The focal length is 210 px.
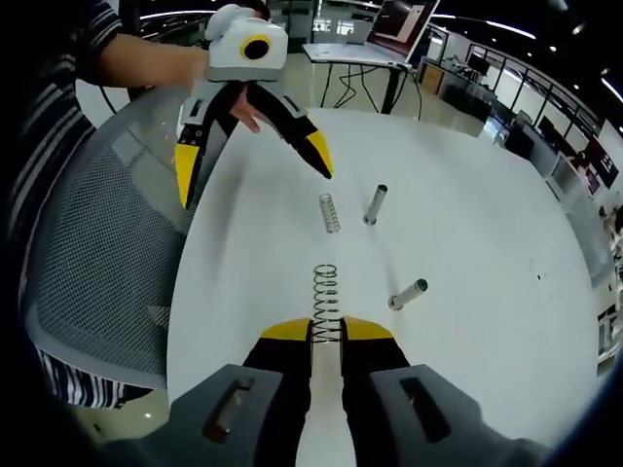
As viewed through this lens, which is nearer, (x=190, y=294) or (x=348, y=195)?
(x=190, y=294)

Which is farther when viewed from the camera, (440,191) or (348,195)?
(440,191)

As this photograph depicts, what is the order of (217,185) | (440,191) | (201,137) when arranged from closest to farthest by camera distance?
(201,137) < (217,185) < (440,191)

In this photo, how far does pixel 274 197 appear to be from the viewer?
0.269 meters

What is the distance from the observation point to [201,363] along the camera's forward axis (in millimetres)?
145

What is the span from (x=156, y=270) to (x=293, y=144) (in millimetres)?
219

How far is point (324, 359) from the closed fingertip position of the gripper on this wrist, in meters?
0.067

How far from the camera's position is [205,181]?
298mm

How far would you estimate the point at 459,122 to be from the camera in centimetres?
282.7

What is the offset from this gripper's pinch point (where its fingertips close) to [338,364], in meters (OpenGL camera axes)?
(0.013, -0.060, -0.034)

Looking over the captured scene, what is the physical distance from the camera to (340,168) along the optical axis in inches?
12.32

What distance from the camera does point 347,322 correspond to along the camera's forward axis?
10.3 cm

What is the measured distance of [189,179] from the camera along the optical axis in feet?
0.414

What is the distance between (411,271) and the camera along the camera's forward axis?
219 millimetres

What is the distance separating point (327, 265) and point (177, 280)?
0.570ft

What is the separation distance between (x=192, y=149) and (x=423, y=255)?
10.49 inches

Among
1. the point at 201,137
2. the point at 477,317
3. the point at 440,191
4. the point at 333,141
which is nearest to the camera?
the point at 201,137

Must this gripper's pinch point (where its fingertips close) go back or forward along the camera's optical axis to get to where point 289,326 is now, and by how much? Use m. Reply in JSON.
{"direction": "back", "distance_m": 0.027}

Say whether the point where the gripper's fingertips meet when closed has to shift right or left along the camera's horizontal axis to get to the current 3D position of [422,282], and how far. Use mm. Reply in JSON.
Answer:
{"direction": "right", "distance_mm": 81}

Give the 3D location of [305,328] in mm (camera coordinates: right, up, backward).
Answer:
(-7, -50, -97)

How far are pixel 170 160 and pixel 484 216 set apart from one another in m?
0.528

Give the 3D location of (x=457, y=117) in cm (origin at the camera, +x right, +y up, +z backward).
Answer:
(273.9, 226.2, -295.6)

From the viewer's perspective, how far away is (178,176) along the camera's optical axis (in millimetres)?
123

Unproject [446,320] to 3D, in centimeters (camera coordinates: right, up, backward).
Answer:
(14.3, -10.1, -18.4)

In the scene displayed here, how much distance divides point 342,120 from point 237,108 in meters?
0.286

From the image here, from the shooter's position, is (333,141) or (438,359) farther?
(333,141)

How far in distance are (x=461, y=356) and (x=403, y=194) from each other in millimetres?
241
